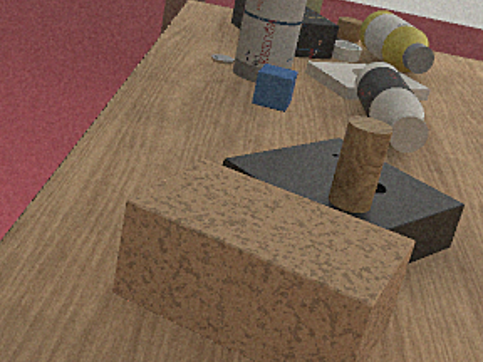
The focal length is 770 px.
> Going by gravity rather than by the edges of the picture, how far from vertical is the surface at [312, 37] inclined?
0°
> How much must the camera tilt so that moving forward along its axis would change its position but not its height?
24°
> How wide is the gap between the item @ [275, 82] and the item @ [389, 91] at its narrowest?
5.8 centimetres
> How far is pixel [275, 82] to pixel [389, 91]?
9.3 centimetres
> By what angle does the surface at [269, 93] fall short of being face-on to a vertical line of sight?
90°
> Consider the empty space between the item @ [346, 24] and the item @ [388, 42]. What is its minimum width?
3.0 centimetres
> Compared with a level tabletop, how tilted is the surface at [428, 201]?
0°
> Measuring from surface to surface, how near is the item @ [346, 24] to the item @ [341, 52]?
6.0 centimetres
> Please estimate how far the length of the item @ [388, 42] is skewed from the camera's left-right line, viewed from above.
75°
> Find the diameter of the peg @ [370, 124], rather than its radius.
2.4 centimetres
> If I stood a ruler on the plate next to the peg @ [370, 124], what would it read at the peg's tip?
4.7 centimetres
